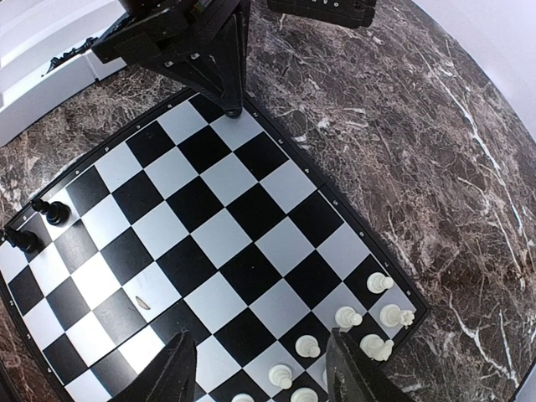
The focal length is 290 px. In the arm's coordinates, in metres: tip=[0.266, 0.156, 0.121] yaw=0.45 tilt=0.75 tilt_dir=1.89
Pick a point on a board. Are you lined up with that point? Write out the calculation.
Board: at (205, 229)
Where the gripper would land, going straight down: (244, 319)
Error right in the image: about -0.028 m
Error up in the image: about 0.062 m
Image right, in the arm's axes = (cos(yaw), sin(yaw)) = (cos(0.45), sin(0.45)) = (0.900, 0.435)
Image up, in the arm's axes = (-sin(yaw), cos(yaw)) = (-0.435, 0.900)
Move = error right * image right + error up * image up = -0.028 * (0.900, 0.435) + 0.062 * (-0.435, 0.900) = (-0.052, 0.044) m
Target = tip + move = (0.266, 0.156) + (-0.052, 0.044) = (0.214, 0.200) m
Length of the move = sqrt((-0.052)^2 + 0.044^2) = 0.068 m
Lined up (within 0.02 m)? 0.068 >= 0.02, so no
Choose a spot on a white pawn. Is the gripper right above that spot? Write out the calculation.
White pawn: at (378, 282)
Where the gripper would land, going straight down: (244, 319)
Error right in the image: about 0.095 m
Error up in the image: about 0.023 m
Image right, in the arm's axes = (cos(yaw), sin(yaw)) = (cos(0.45), sin(0.45)) = (0.900, 0.435)
Image up, in the arm's axes = (-sin(yaw), cos(yaw)) = (-0.435, 0.900)
Move = error right * image right + error up * image up = 0.095 * (0.900, 0.435) + 0.023 * (-0.435, 0.900) = (0.075, 0.062) m
Target = tip + move = (0.266, 0.156) + (0.075, 0.062) = (0.341, 0.218) m
Length of the move = sqrt(0.075^2 + 0.062^2) = 0.097 m
Lined up (within 0.02 m)? 0.097 >= 0.02, so no
